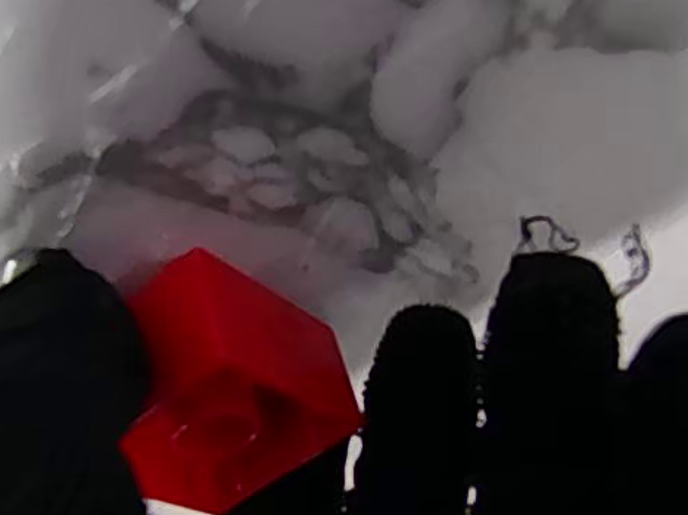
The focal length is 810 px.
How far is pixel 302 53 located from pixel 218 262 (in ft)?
0.109

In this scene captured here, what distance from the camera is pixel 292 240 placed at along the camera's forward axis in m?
0.121

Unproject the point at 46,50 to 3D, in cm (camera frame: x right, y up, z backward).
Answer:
(-3.2, 2.2, -9.0)

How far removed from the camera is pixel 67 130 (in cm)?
9.8

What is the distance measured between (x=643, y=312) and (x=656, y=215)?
0.030m

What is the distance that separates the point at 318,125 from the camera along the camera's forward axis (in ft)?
0.350

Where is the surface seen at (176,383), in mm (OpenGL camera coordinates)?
(-21, -16, -100)

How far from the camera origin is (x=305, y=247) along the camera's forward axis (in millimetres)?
122

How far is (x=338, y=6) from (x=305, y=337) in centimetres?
4.8

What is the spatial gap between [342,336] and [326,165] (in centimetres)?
3.9

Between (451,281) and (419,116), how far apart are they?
0.120ft

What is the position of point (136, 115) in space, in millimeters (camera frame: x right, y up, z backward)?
(-25, 16, -99)

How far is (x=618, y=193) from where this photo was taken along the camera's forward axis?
0.132m

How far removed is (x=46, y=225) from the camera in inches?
4.22

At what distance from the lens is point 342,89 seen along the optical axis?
104 millimetres

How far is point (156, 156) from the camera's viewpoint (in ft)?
0.340

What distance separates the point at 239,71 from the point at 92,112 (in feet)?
0.058

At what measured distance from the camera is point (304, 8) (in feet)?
0.311
